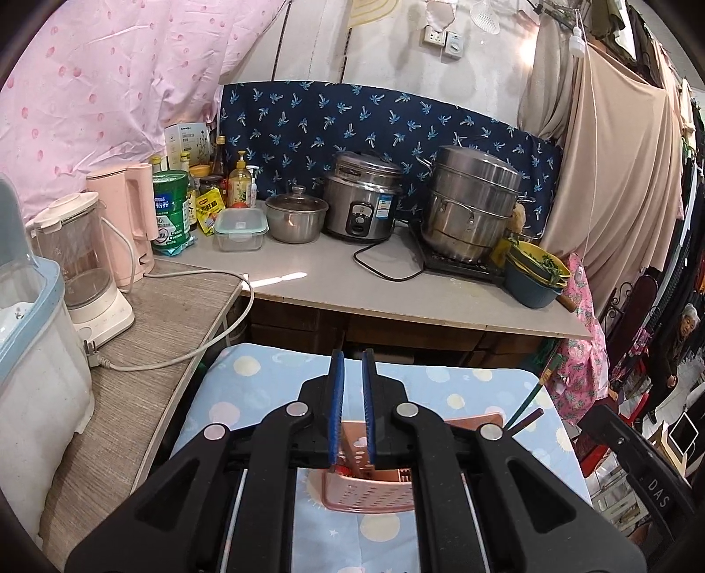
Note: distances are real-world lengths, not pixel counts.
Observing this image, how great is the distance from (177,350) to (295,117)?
0.91m

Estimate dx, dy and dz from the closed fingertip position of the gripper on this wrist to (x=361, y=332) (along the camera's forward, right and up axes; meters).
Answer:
(0.594, 0.022, -0.091)

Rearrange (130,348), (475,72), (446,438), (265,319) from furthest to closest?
(475,72), (265,319), (130,348), (446,438)

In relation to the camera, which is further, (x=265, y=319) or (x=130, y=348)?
(x=265, y=319)

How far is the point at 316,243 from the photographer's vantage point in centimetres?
80.0

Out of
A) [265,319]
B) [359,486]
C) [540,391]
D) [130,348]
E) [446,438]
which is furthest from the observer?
[265,319]

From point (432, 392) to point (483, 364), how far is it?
1.742 ft

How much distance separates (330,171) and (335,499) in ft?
2.67

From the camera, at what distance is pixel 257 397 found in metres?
0.38

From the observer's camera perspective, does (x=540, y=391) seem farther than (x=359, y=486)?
Yes

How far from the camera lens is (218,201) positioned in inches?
30.17

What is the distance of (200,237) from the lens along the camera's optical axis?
716 mm

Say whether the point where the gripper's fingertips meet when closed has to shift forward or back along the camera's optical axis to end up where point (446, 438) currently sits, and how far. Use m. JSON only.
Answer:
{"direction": "back", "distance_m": 0.068}

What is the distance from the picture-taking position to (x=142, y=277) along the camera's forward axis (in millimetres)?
459

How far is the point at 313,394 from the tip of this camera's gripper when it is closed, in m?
0.04

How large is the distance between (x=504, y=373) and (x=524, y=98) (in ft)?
3.88

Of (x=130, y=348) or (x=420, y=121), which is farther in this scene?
(x=420, y=121)

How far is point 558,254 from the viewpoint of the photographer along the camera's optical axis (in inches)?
37.53

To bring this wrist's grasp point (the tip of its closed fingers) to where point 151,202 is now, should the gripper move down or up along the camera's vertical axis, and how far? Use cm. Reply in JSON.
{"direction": "up", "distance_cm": 19.0}

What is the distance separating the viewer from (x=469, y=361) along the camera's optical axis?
85.8 cm

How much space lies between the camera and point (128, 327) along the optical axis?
342 mm

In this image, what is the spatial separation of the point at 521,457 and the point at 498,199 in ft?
2.48

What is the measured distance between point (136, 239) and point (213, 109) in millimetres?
737

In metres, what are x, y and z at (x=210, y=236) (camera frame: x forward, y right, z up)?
(0.728, -0.430, 0.147)

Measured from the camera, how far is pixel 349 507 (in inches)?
9.72

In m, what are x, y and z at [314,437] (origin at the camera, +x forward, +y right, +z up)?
(0.069, -0.011, -0.044)

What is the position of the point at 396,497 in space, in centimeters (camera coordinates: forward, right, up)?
(21.4, 4.5, -22.0)
